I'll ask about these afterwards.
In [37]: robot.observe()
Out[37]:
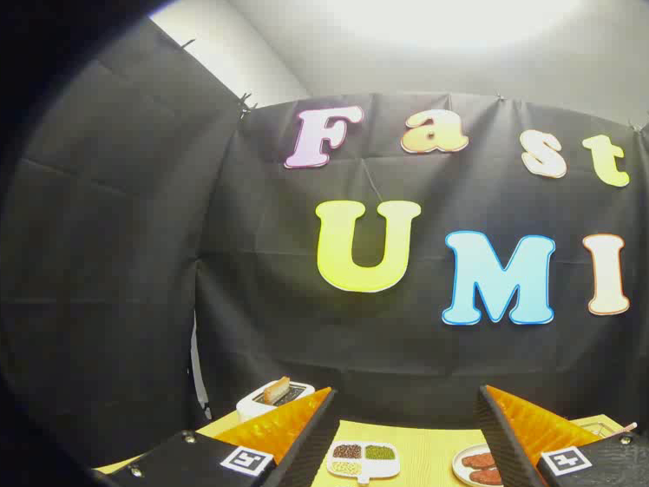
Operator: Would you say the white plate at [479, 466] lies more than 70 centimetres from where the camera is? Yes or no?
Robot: no
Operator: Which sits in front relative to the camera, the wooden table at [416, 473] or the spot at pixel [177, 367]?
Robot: Pretty sure it's the wooden table at [416, 473].
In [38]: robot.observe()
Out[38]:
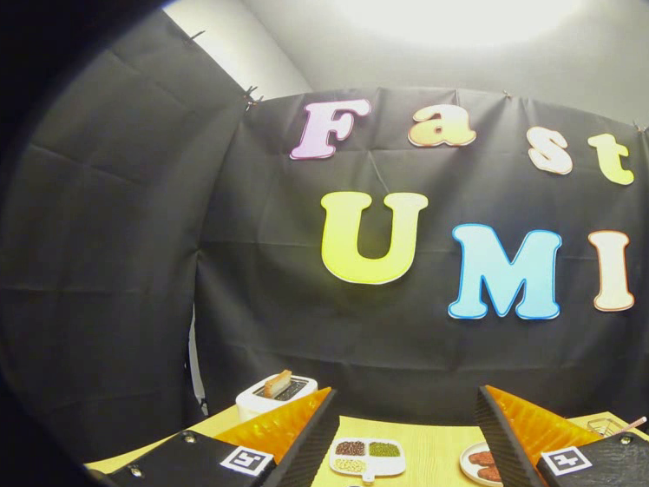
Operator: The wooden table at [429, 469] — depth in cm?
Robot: 35.9 centimetres.
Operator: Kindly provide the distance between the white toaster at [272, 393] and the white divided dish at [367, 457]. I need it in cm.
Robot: Just about 25.0 centimetres.
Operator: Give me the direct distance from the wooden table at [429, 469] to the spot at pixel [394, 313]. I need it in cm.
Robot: About 46.2 centimetres, straight-line.
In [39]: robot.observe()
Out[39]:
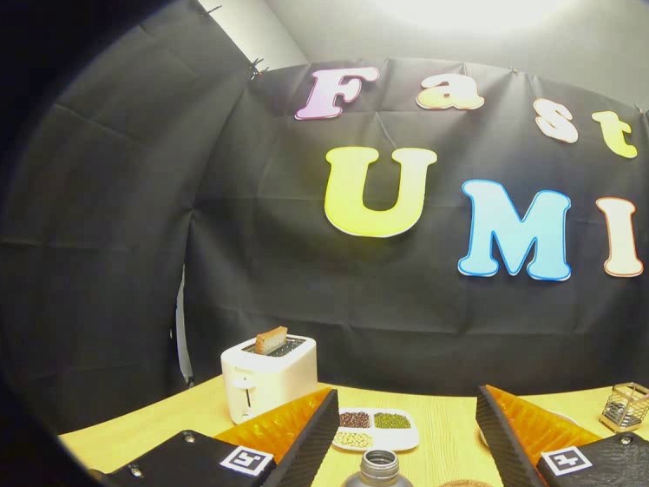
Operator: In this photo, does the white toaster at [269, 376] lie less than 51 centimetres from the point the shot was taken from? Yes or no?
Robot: yes
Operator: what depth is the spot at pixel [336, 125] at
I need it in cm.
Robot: 84.7 centimetres.
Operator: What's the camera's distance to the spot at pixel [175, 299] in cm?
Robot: About 85.3 centimetres from the camera.
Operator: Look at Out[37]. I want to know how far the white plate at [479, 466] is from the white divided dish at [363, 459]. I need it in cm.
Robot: It's about 25.2 centimetres.
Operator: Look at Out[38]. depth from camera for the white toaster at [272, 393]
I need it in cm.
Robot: It's about 49.6 centimetres away.
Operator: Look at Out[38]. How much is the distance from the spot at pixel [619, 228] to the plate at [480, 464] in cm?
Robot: approx 92.5 centimetres
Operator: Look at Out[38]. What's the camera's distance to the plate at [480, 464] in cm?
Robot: It's roughly 32.5 centimetres from the lens.
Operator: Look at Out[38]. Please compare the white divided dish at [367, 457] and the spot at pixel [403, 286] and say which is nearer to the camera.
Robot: The white divided dish at [367, 457] is in front.
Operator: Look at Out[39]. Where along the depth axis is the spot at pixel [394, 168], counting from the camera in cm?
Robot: Approximately 75.6 centimetres.
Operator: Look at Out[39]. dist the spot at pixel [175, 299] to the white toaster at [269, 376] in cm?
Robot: About 63.9 centimetres, straight-line.
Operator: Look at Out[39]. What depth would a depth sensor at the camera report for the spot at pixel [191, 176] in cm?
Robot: Looks like 89.7 centimetres.
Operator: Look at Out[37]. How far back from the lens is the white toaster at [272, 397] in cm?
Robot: Around 51.6 centimetres.
